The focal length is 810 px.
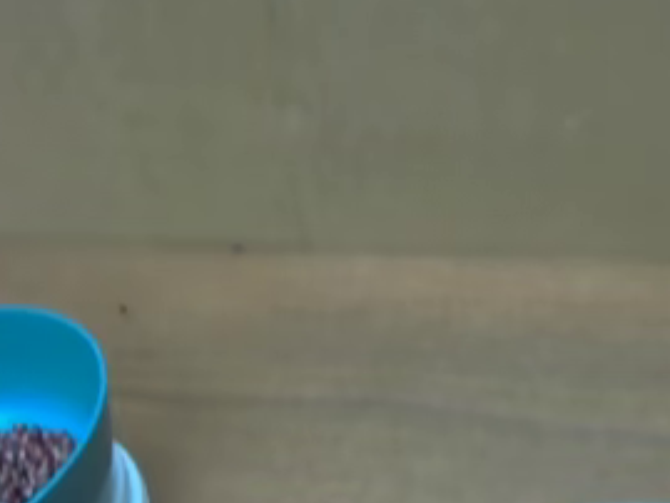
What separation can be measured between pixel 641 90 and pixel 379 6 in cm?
17.5

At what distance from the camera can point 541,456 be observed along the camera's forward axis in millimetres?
435

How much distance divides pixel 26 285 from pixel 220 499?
0.29 meters

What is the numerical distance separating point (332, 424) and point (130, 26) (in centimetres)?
30.5

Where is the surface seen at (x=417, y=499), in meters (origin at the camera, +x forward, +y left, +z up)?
(0.424, -0.044, -0.129)

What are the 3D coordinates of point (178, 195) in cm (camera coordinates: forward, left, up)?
(63.8, 12.0, 4.4)

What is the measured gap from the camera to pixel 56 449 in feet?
1.38

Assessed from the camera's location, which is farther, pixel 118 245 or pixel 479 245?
pixel 118 245

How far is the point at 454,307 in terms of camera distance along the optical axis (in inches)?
21.85

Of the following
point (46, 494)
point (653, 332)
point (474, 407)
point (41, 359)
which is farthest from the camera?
point (653, 332)

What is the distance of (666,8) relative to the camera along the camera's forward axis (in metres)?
0.47

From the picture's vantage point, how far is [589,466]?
0.42m

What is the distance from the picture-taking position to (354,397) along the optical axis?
0.49 m

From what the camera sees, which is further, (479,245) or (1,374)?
(479,245)

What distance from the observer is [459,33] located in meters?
0.51

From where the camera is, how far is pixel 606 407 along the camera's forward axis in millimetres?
458

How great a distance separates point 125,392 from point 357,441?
15.9cm

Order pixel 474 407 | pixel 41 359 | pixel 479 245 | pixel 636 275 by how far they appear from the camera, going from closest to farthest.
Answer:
pixel 41 359 < pixel 474 407 < pixel 636 275 < pixel 479 245

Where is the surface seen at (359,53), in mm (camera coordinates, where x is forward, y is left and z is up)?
(533, -18, 131)

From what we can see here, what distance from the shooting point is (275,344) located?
54.7cm

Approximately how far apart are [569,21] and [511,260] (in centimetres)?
18.3

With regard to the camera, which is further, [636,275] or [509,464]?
[636,275]
